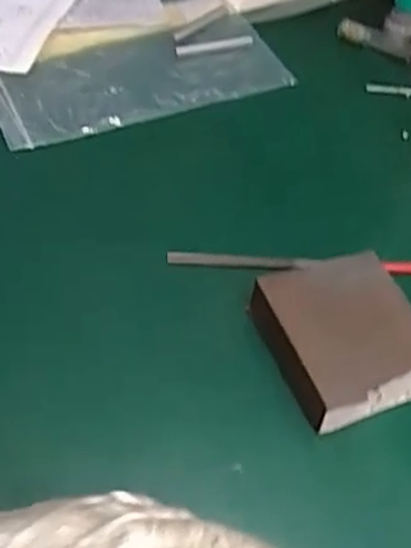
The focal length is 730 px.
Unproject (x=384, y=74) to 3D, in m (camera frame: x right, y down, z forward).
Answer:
(0.131, -0.143, 0.554)

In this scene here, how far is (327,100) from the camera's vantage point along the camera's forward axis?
52.6cm

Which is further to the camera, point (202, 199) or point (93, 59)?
point (93, 59)

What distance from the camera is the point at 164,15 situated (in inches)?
22.67

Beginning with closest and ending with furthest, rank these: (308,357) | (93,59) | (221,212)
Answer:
(308,357)
(221,212)
(93,59)

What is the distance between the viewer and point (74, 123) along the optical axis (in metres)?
0.47

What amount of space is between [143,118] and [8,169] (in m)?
0.10

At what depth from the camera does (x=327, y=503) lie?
31.9 cm

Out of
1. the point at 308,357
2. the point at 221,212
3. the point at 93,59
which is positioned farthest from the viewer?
the point at 93,59

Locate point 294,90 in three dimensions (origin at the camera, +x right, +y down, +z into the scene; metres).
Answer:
(0.062, -0.127, 0.530)

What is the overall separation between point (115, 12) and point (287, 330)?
0.33 metres

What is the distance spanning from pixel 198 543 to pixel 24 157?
0.29m

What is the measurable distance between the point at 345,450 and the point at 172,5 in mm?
387

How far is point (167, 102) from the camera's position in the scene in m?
0.50

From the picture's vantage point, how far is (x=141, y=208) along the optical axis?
1.517ft

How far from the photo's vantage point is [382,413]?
35.4 cm

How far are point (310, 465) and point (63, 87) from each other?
30.2cm

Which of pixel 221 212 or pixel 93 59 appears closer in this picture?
pixel 221 212

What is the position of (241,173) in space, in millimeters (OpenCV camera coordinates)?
(23, -63, 476)

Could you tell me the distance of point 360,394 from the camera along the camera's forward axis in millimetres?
329

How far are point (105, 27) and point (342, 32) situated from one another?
178mm

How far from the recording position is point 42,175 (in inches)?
17.87

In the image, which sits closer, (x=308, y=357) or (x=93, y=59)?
(x=308, y=357)
